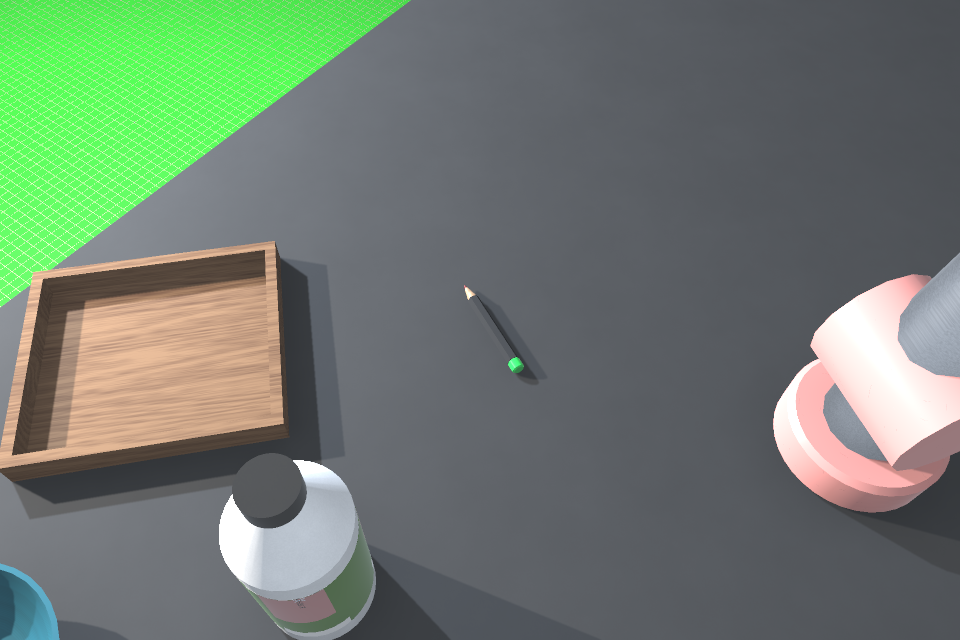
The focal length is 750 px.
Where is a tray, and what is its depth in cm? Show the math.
Position in the image: (148, 361)
Edge pixels: (13, 378), (284, 343)
Size in the image = sqrt((284 - 13)^2 + (378 - 343)^2) = 273 px
Actual size: about 18.1 cm
Depth = focal length * actual size / size in the image = 750 * 18.1 / 273 = 49.7 cm
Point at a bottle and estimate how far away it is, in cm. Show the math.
Position in the image: (298, 546)
Edge pixels: (230, 569), (360, 526)
Size in the image = sqrt((360 - 230)^2 + (569 - 526)^2) = 137 px
Actual size: about 6.2 cm
Depth = focal length * actual size / size in the image = 750 * 6.2 / 137 = 33.9 cm
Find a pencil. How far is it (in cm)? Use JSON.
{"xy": [494, 332], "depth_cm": 55.1}
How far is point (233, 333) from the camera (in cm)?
55.3
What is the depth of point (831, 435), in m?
0.479
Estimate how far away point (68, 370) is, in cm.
53.3
